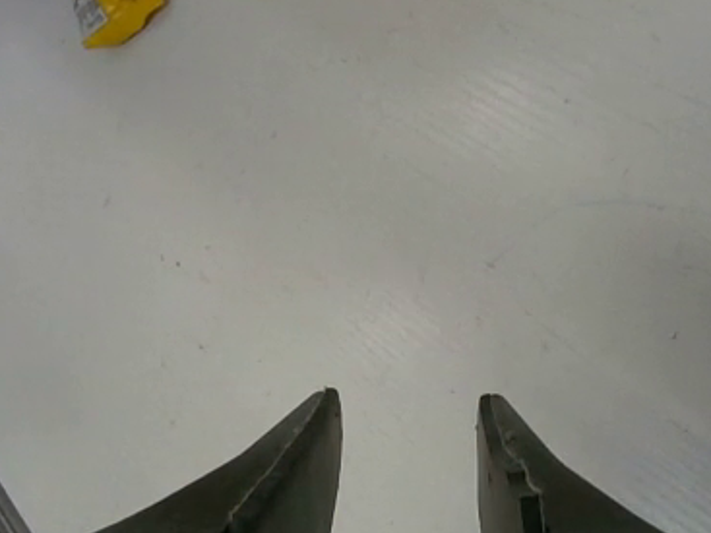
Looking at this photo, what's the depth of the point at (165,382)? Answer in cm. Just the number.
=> 41.4
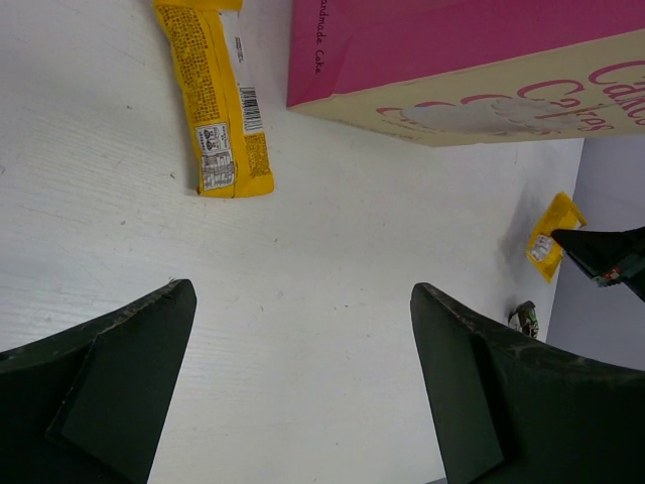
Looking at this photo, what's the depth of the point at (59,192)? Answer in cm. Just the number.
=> 21.8
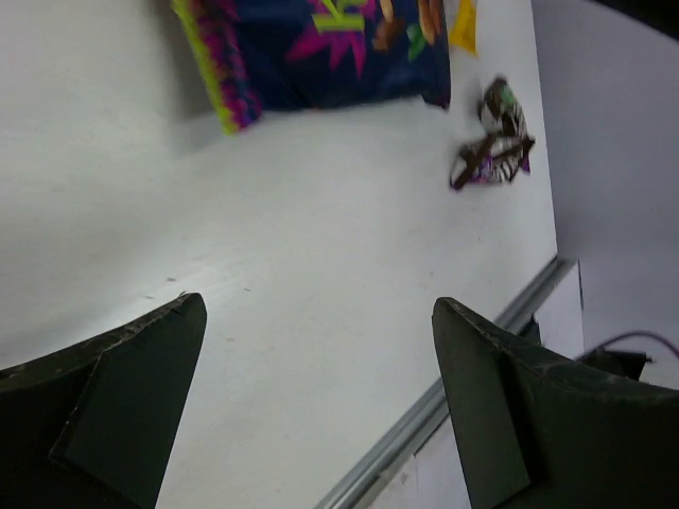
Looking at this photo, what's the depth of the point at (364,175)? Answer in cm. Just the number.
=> 33.2
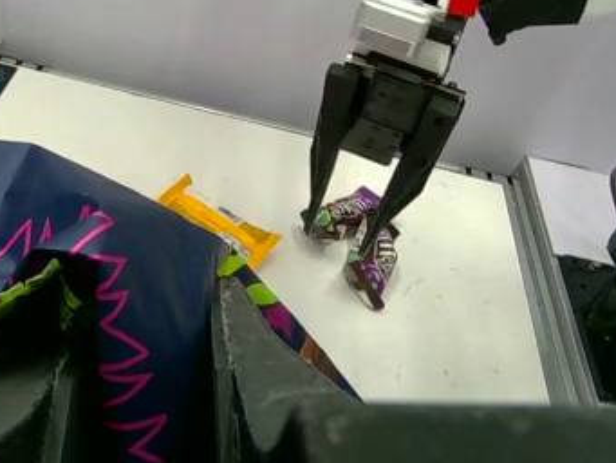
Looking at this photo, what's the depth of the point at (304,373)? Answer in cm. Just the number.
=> 9.3
